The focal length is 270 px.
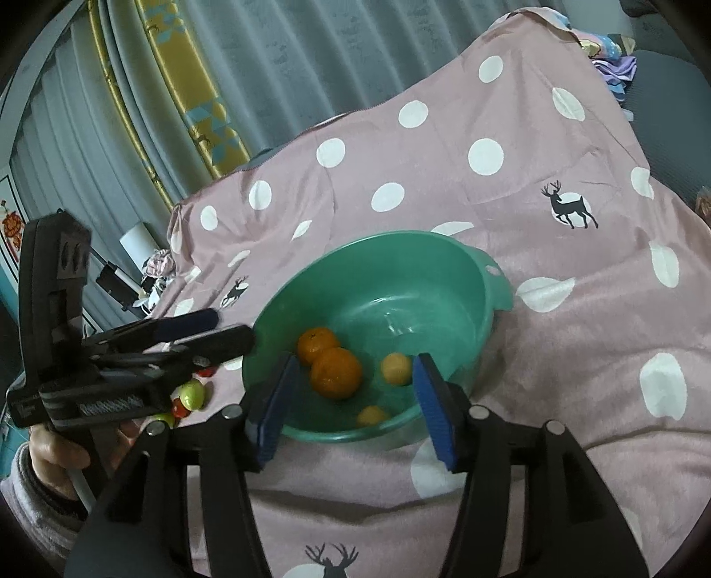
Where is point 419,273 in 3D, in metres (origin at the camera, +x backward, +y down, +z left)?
(-0.266, -0.018, -0.062)

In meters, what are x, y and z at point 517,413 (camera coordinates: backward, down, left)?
(-0.160, 0.090, -0.118)

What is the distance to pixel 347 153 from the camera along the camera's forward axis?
0.534m

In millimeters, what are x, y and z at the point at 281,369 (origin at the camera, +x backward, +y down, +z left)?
(-101, 31, 30)

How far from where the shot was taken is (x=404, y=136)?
1.573ft

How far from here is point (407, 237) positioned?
0.254m

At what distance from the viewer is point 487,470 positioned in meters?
0.051

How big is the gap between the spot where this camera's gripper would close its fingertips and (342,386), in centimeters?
9.5

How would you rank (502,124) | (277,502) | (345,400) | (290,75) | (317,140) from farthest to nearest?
1. (290,75)
2. (317,140)
3. (502,124)
4. (345,400)
5. (277,502)

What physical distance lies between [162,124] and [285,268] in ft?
3.348

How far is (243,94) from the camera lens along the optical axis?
2.517ft

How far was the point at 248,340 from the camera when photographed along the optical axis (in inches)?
5.57

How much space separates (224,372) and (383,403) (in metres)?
0.238

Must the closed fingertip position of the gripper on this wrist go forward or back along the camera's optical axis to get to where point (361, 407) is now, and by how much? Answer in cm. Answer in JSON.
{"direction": "forward", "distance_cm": 8.7}

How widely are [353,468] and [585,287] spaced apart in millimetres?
266

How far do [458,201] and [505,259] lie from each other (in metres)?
0.173

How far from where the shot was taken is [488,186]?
39.7cm

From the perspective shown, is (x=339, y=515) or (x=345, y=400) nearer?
(x=339, y=515)

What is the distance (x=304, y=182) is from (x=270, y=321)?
41.9cm

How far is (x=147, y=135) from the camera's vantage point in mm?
760

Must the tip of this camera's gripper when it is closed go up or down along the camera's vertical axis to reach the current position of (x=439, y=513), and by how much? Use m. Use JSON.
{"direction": "down", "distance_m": 0.093}

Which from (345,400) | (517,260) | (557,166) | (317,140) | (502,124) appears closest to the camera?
(345,400)

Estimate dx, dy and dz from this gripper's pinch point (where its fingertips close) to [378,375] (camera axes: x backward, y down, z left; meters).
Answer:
(-0.108, 0.040, -0.018)

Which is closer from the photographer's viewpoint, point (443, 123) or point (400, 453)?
point (400, 453)

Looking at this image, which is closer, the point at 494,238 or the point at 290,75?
the point at 494,238

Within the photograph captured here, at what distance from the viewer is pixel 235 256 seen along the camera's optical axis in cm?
65.9

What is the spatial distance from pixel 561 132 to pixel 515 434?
0.456 meters
